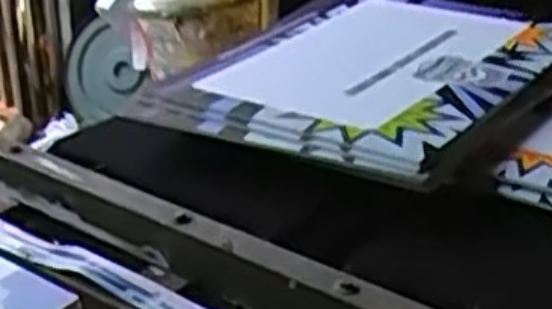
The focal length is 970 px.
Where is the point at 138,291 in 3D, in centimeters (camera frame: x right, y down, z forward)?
(-12.6, 12.6, 88.1)

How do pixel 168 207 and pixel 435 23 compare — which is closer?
pixel 168 207

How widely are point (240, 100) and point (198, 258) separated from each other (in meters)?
0.292

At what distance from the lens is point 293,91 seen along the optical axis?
4.232 ft

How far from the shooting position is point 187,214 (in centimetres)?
102.6

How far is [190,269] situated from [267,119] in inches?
10.50

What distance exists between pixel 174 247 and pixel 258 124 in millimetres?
239

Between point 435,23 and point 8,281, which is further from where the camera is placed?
point 435,23

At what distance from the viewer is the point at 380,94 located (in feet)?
4.225

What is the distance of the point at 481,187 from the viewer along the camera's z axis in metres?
1.115

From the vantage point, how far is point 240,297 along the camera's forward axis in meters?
0.976

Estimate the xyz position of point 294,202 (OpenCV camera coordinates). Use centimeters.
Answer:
(2.1, 5.5, 110.5)

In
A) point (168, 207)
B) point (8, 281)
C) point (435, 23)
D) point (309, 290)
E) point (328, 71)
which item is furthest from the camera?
point (435, 23)

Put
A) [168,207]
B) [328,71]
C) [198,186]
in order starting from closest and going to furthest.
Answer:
[168,207]
[198,186]
[328,71]

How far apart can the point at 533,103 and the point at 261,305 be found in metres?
0.525

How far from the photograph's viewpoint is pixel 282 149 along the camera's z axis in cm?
110.7

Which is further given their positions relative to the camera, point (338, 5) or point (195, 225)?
point (338, 5)

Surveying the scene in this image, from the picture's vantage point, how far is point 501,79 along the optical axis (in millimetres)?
1318

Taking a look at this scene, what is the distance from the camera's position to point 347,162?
110.8 cm

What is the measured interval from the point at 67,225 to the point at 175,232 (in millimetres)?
193

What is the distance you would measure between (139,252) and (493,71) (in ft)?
1.818

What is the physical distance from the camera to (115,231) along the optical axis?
1129 millimetres

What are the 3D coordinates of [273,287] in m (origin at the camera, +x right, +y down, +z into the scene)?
(-0.002, 0.130, 0.950)
